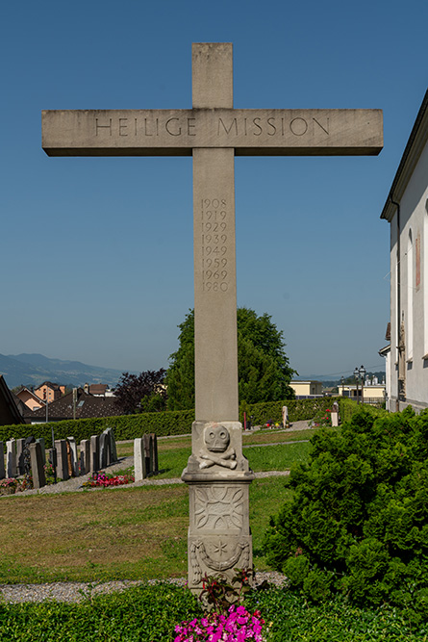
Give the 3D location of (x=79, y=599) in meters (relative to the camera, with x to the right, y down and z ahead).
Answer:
(-1.41, 2.92, 6.13)

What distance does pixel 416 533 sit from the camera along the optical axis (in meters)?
4.84

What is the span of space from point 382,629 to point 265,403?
37.5 meters

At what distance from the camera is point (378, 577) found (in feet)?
16.1

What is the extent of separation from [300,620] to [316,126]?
4539 mm

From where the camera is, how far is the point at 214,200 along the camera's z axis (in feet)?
18.7

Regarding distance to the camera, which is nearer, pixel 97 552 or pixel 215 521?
pixel 215 521

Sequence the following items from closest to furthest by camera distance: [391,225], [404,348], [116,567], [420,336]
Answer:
[116,567] → [420,336] → [404,348] → [391,225]

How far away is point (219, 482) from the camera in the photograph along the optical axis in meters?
5.43

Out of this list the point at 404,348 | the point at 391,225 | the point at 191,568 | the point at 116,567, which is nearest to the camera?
the point at 191,568

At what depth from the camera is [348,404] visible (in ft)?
96.1

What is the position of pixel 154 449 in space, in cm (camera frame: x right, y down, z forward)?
(-189, 405, 1848)

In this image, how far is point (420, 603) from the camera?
4684 millimetres

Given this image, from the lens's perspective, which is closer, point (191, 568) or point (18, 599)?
point (191, 568)

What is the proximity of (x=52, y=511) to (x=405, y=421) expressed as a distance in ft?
31.8

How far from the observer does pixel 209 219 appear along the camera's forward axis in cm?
566

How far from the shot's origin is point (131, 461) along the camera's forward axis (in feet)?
78.6

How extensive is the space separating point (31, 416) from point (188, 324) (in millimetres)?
32795

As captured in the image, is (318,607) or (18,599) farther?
(18,599)

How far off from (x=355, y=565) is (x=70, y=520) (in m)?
8.32

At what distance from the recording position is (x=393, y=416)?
19.0ft

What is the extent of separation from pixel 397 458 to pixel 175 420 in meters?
35.5

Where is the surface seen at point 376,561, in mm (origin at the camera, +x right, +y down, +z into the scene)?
(1336, 1977, 4805)
